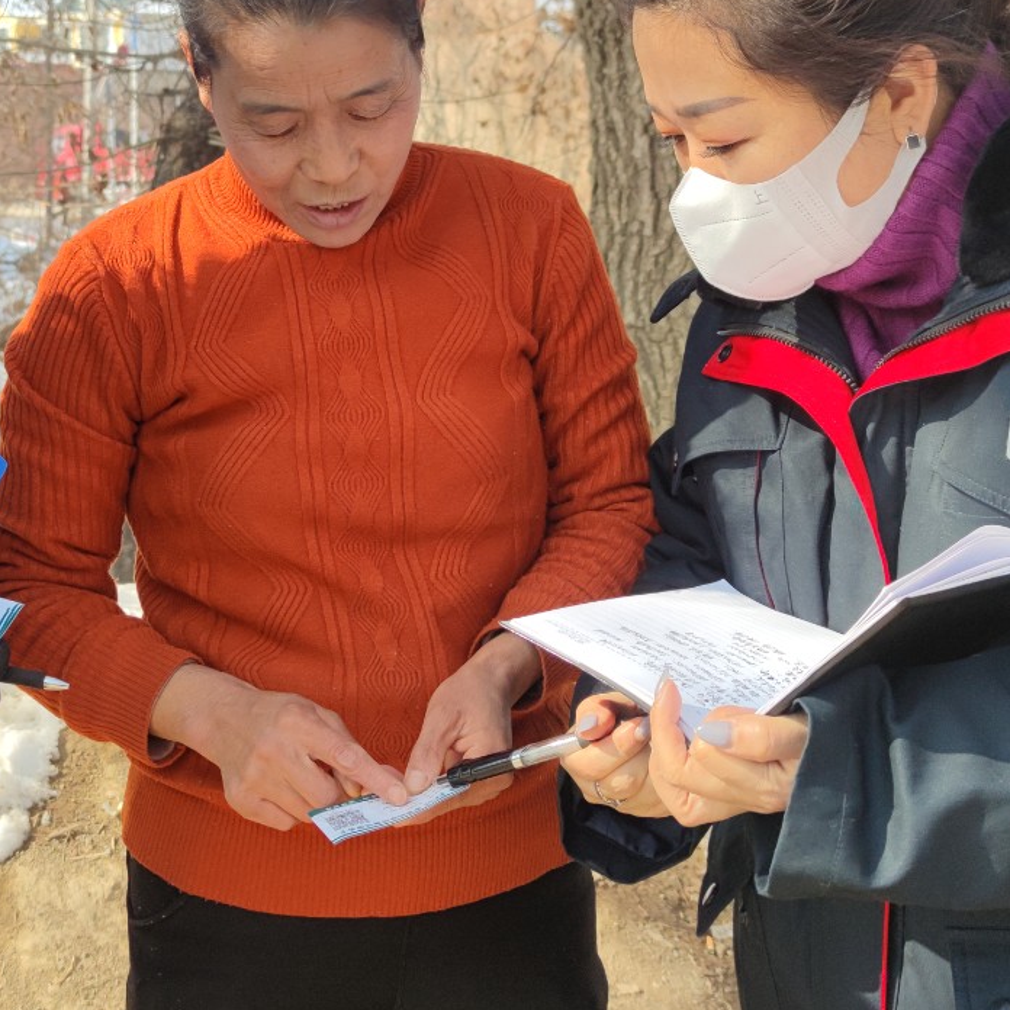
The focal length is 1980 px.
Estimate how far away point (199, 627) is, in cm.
116.3
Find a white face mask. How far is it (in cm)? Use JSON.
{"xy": [785, 219], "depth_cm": 104.2}
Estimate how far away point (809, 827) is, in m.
0.882
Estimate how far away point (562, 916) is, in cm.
119.3
